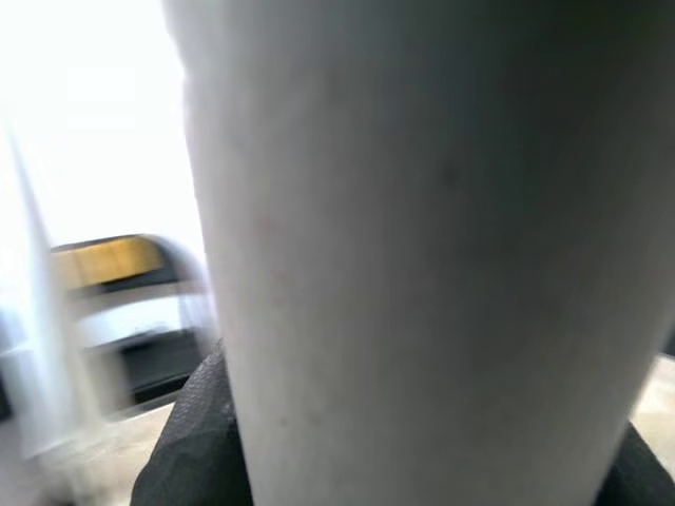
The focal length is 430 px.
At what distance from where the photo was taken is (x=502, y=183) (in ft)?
0.201

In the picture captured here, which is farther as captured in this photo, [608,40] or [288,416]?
[288,416]

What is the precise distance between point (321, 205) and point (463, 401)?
4.2 centimetres

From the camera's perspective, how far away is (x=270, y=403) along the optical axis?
0.083 meters

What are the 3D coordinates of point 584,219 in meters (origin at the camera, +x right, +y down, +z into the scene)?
(0.038, -0.004, 0.064)

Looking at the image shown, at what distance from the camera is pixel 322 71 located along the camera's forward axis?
6.2cm

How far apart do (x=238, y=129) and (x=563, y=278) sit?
0.186 ft

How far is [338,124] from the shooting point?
0.063 meters

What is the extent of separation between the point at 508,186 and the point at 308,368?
4.6 cm

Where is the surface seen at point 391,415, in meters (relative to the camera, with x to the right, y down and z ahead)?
(0.010, 0.031, 0.077)

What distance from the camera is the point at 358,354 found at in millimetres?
73

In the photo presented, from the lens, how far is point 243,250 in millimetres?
76

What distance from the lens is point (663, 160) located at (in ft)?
0.210

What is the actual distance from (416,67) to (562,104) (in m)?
0.021

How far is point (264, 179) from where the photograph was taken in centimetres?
7.0

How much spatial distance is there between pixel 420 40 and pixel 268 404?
6.9 cm

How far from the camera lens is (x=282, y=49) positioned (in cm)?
6.2

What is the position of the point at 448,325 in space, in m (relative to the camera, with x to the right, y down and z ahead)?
(0.018, 0.013, 0.068)

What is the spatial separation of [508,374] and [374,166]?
42mm
